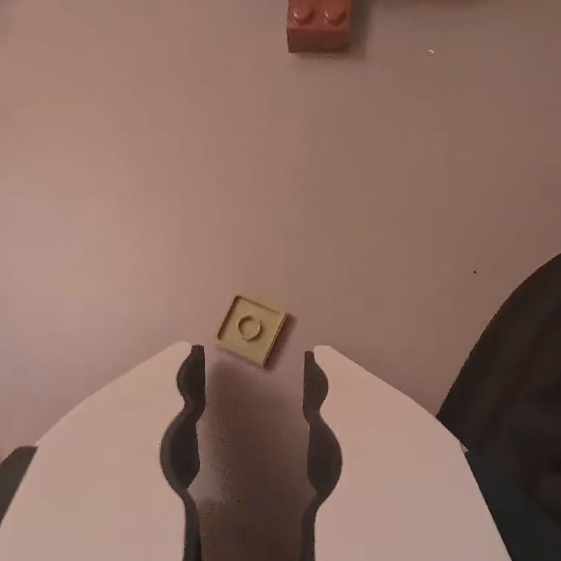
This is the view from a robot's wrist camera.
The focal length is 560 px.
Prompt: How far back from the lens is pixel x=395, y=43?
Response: Roughly 17.0 cm

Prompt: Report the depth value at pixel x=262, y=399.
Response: Roughly 14.8 cm

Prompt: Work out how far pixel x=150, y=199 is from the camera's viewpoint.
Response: Roughly 16.5 cm

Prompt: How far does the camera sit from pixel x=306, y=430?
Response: Roughly 14.5 cm

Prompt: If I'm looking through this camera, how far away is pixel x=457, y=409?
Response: Roughly 13.4 cm

